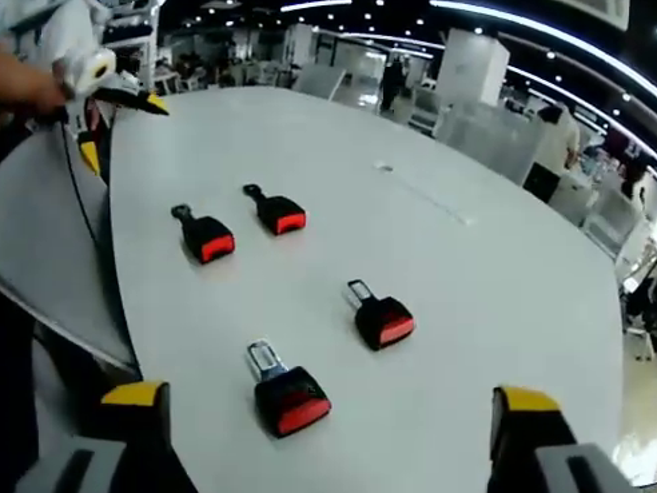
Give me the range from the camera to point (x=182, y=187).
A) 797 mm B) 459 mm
B
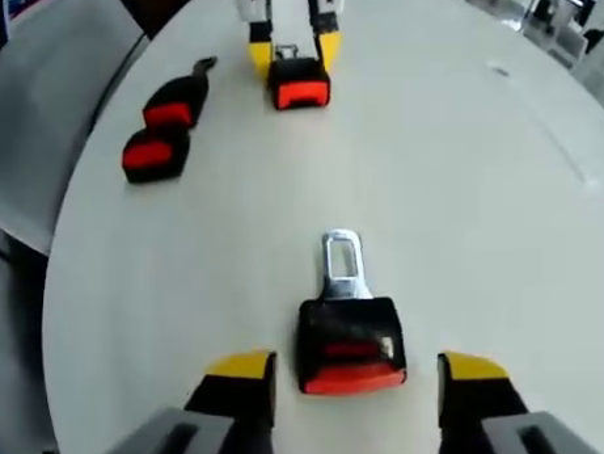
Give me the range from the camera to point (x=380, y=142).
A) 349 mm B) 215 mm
B
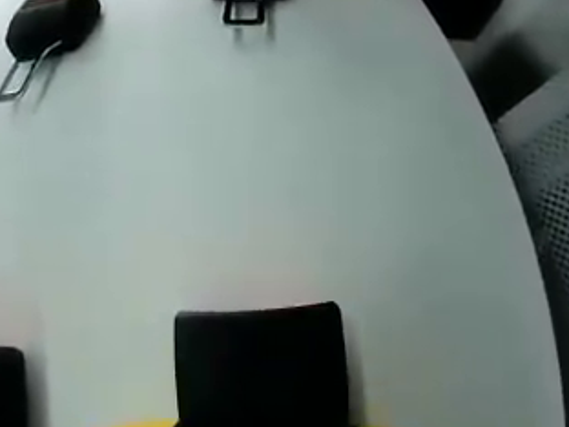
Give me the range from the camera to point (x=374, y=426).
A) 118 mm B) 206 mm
A
